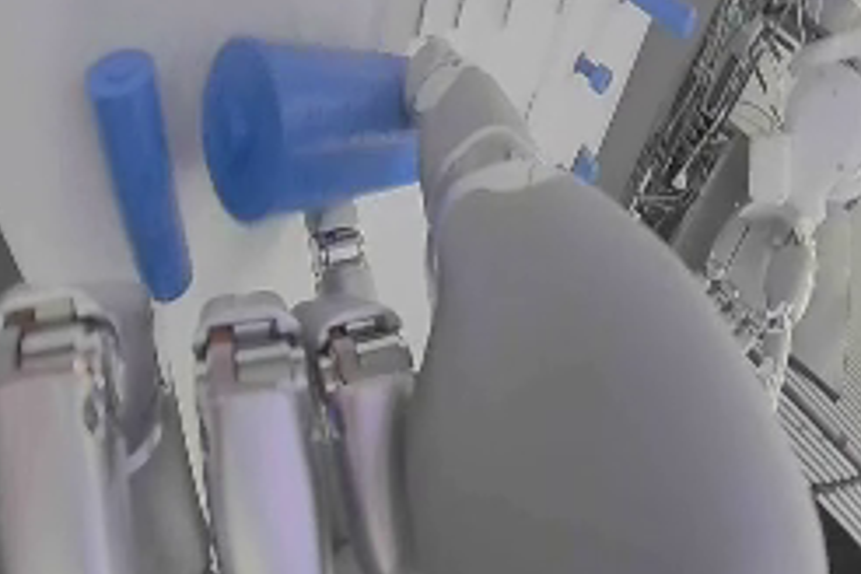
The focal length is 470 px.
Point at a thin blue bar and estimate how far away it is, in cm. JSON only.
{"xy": [138, 173], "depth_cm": 8.5}
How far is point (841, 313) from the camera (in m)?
0.728
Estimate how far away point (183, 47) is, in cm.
8.9
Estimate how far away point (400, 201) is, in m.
0.199
